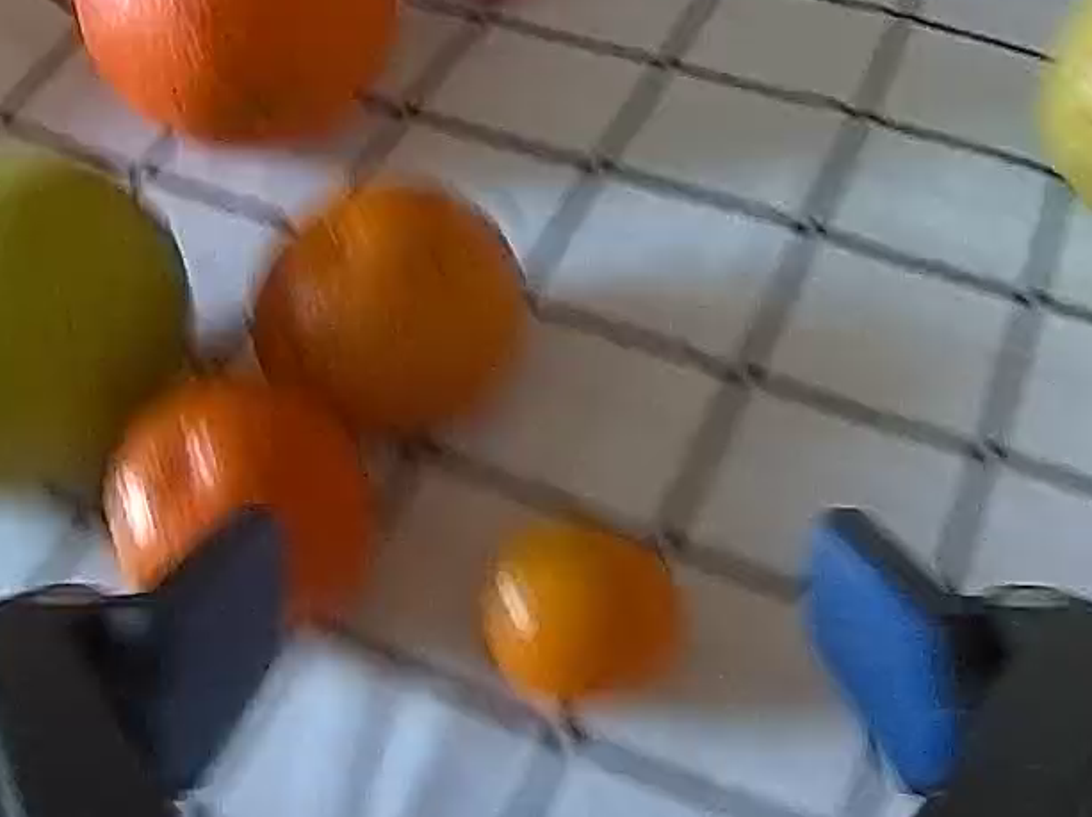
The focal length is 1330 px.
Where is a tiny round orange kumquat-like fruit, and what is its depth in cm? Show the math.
Position in the image: (583, 609)
Opposite edges: (485, 581), (677, 661)
Apparent span = sqrt((677 - 485)^2 + (661 - 581)^2) = 208 px
True span ≈ 3.2 cm
Distance from the camera = focal length * true span / apparent span = 1330 * 3.2 / 208 = 20.5 cm
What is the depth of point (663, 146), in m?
0.289
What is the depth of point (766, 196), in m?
0.276
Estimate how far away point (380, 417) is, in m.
0.221
